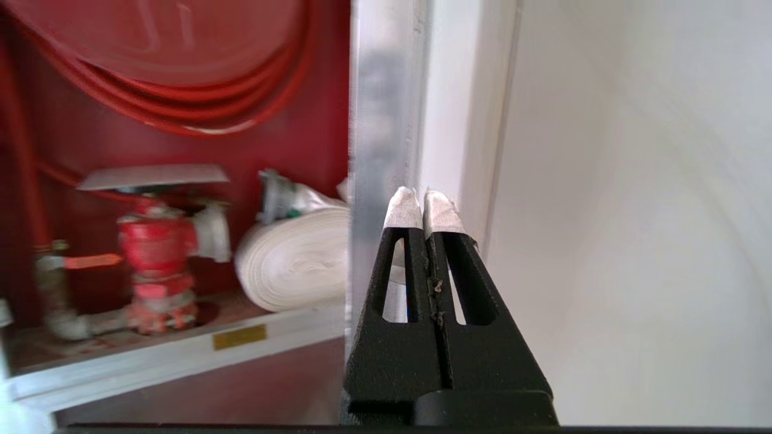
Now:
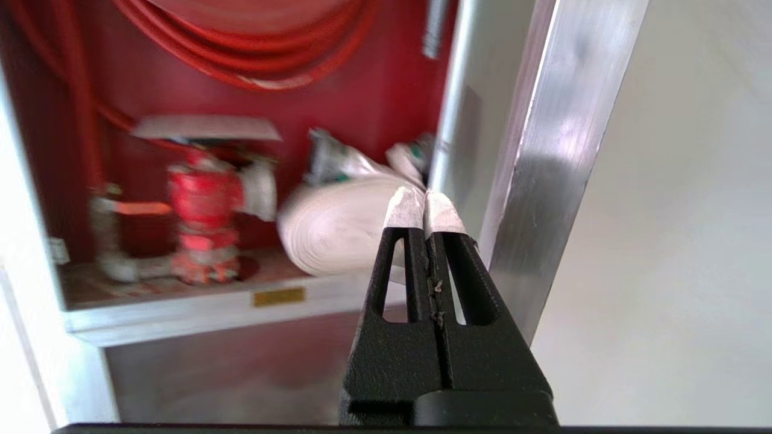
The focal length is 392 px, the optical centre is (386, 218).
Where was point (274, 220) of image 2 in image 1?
[230, 261]
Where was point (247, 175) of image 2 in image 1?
[199, 219]
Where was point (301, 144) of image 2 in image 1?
[251, 186]
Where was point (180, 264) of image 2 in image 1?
[135, 315]
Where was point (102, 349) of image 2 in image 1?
[53, 414]
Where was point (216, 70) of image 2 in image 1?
[161, 122]
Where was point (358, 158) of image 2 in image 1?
[308, 193]
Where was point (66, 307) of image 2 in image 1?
[11, 373]
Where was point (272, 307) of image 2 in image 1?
[234, 348]
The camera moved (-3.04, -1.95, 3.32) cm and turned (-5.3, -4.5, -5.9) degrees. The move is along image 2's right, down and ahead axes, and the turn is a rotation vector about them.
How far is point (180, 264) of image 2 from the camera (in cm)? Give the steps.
Match in image 1: (135, 315)
Lens distortion: small
Corrected for the turn = (135, 315) rotated by (5.3, 4.5, 5.9) degrees = (174, 251)
Shift in y = 251 - 264 = -13 px
Pixels from centre = 251 - 218 = 33 px
Depth = (focal length * move down - pixels from centre * move ahead) / shift = (392 * (-1.95) - 33 * 3.32) / (-13) = (-764.4 - 109.56) / (-13) = -873.96 / (-13) = 67.2 cm
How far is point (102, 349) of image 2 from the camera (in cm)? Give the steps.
Match in image 1: (53, 414)
Lens distortion: small
Corrected for the turn = (53, 414) rotated by (5.3, 4.5, 5.9) degrees = (99, 331)
Shift in y = 331 - 349 = -18 px
Pixels from centre = 331 - 218 = 113 px
Depth = (focal length * move down - pixels from centre * move ahead) / shift = (392 * (-1.95) - 113 * 3.32) / (-18) = (-764.4 - 375.16) / (-18) = -1139.56 / (-18) = 63.3 cm
